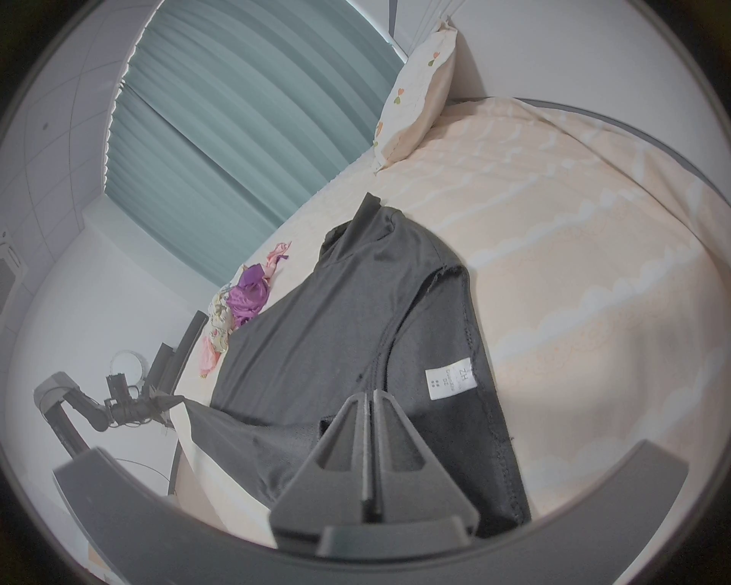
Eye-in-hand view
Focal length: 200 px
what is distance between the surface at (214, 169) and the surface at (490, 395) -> Approximately 209.7 cm.
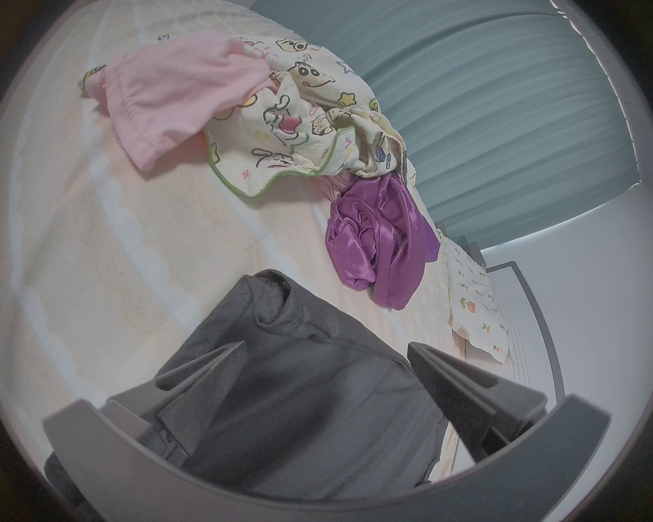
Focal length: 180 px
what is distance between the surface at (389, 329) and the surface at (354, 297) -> Approximately 8.6 cm.
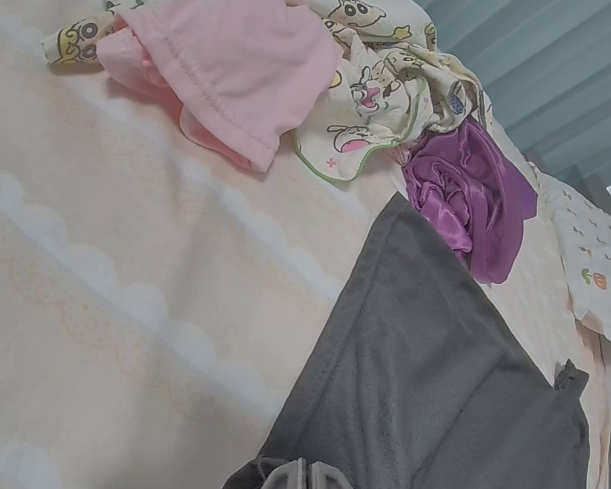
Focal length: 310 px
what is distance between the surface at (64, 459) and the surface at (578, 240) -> Approximately 105.3 cm.
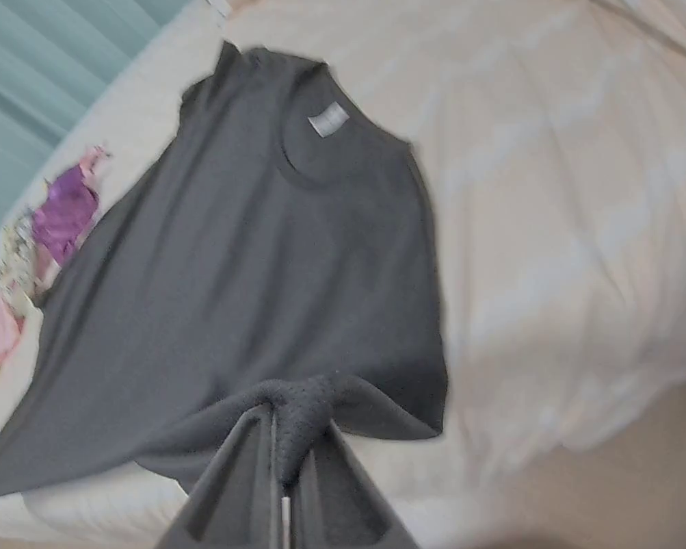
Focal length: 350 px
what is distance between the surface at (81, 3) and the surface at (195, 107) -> Approximately 139.0 cm.
